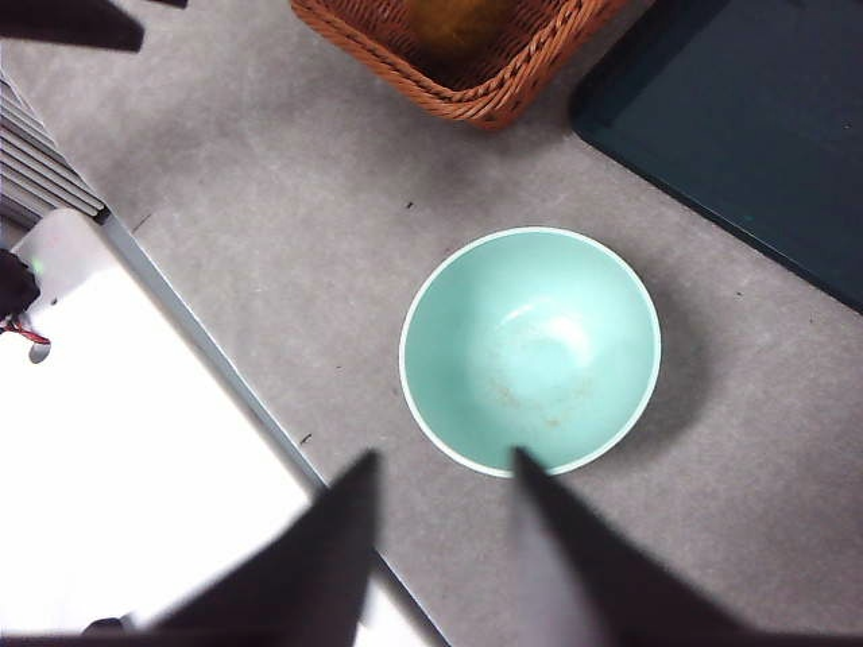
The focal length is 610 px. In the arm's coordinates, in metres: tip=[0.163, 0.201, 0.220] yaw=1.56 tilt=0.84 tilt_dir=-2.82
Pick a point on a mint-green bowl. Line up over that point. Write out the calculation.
Mint-green bowl: pixel (529, 349)
Going straight down, the gripper lands at: (577, 537)
Offset right in the image ≈ -0.017 m
Offset up in the image ≈ 0.096 m
Image right, in the arm's axes = (cos(yaw), sin(yaw)) = (cos(1.56), sin(1.56)) = (0.011, 1.000)
Image up, in the arm's axes = (-sin(yaw), cos(yaw)) = (-1.000, 0.011)
Move = offset right * image right + offset up * image up = -0.017 * (0.011, 1.000) + 0.096 * (-1.000, 0.011) = (-0.096, -0.016) m
Goal = tip + move = (0.163, 0.201) + (-0.096, -0.016) = (0.067, 0.185) m
Distance to move = sqrt((-0.096)^2 + (-0.016)^2) = 0.097 m
Already lined up (within 0.02 m)? 0.097 >= 0.02, so no
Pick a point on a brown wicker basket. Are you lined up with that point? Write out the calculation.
Brown wicker basket: pixel (490, 90)
Going straight down, the gripper lands at: (577, 537)
Offset right in the image ≈ -0.019 m
Offset up in the image ≈ 0.218 m
Image right, in the arm's axes = (cos(yaw), sin(yaw)) = (cos(1.56), sin(1.56)) = (0.011, 1.000)
Image up, in the arm's axes = (-sin(yaw), cos(yaw)) = (-1.000, 0.011)
Move = offset right * image right + offset up * image up = -0.019 * (0.011, 1.000) + 0.218 * (-1.000, 0.011) = (-0.218, -0.017) m
Goal = tip + move = (0.163, 0.201) + (-0.218, -0.017) = (-0.055, 0.184) m
Distance to move = sqrt((-0.218)^2 + (-0.017)^2) = 0.219 m
Lined up (within 0.02 m)? 0.219 >= 0.02, so no
